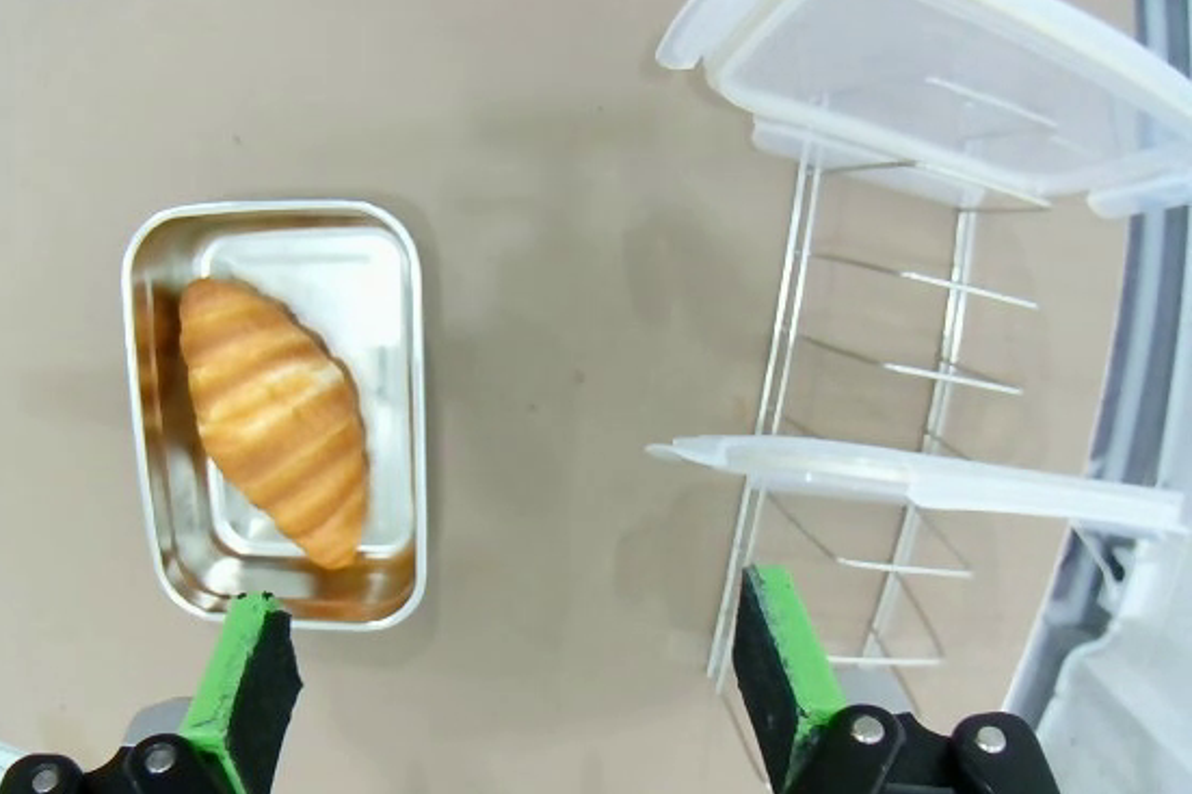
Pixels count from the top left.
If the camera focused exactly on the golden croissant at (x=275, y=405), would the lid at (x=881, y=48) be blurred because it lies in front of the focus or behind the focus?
In front of the focus
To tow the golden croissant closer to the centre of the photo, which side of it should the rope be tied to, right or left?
Right
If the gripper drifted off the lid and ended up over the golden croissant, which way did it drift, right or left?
Left
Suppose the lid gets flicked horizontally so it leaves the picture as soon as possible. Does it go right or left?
Right
